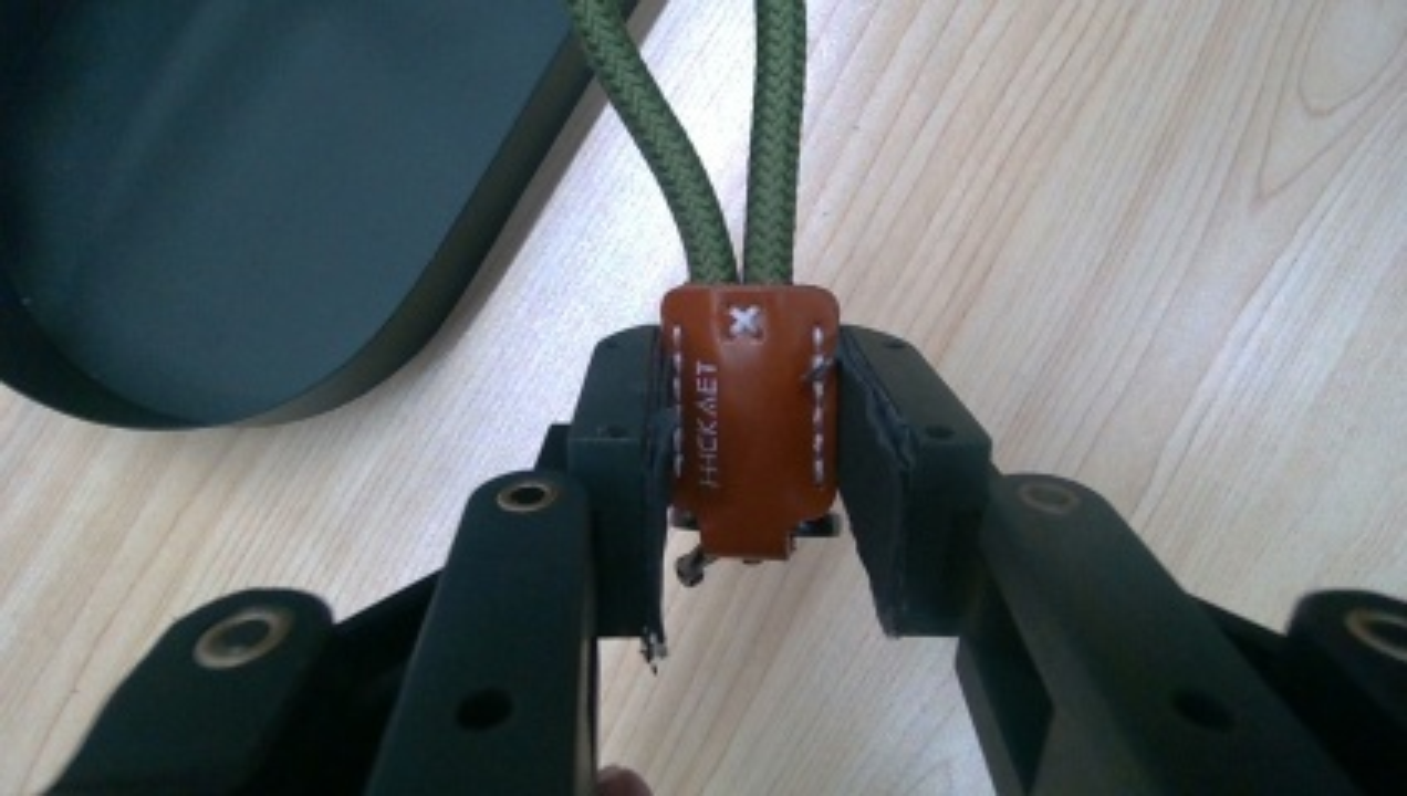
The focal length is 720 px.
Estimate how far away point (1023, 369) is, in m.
0.202
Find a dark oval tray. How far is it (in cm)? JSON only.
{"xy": [270, 157], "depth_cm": 21.3}
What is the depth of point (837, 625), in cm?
20.2
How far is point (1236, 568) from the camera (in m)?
0.198
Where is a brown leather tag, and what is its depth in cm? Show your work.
Position in the image: (748, 333)
Edge pixels: (749, 286), (749, 558)
Apparent size = 558 - 286 = 272 px
True size ≈ 3.7 cm
Distance from the camera = focal length × true size / apparent size = 720 × 3.7 / 272 = 9.8 cm
